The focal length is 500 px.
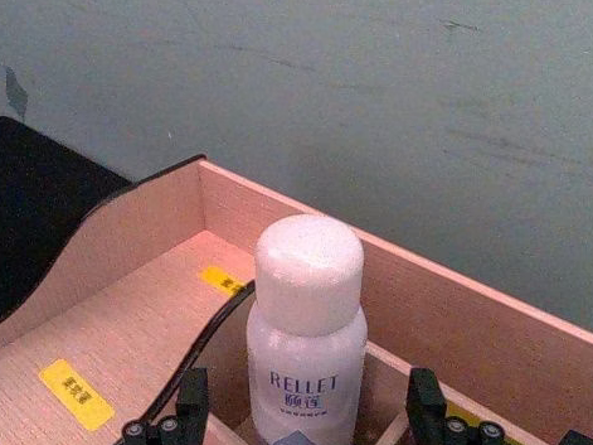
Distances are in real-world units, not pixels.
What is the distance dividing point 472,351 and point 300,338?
11.7 cm

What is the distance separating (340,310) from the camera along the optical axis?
0.16 metres

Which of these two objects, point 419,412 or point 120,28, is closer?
point 419,412

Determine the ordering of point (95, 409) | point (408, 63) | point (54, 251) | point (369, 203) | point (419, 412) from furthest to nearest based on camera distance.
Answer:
point (54, 251)
point (369, 203)
point (408, 63)
point (95, 409)
point (419, 412)

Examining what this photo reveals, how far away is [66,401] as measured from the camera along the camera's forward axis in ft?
0.76

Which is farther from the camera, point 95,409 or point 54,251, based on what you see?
point 54,251

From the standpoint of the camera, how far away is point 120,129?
21.74 inches

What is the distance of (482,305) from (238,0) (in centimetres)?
27.4

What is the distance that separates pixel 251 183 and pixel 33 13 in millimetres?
431

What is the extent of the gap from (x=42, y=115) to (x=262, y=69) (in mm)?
429

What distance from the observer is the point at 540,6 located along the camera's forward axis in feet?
0.80

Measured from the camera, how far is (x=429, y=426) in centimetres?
14.3

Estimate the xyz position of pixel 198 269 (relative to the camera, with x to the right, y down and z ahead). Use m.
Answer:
(-0.063, 0.030, 0.315)

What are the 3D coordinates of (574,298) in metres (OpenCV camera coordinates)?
(0.169, 0.046, 0.302)

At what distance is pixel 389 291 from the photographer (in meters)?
0.26

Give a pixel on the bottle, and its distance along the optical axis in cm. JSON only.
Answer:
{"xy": [307, 354], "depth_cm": 16.1}

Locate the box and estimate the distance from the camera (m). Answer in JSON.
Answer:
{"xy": [490, 330], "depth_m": 0.226}

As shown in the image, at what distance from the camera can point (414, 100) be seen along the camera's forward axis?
0.31 m

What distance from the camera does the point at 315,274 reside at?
0.15m
